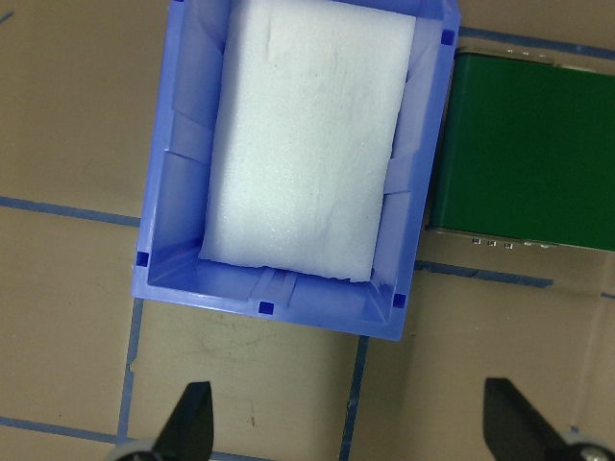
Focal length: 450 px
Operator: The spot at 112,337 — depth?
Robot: The camera is 470 mm from the spot at 112,337.
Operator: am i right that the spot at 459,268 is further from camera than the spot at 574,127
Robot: Yes.
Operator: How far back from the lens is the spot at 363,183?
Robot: 423 mm, roughly.
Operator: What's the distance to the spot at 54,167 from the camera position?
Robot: 457 mm or so.
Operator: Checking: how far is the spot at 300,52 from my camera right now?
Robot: I'd say 415 mm.
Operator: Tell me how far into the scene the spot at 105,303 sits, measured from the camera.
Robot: 467 mm, roughly.
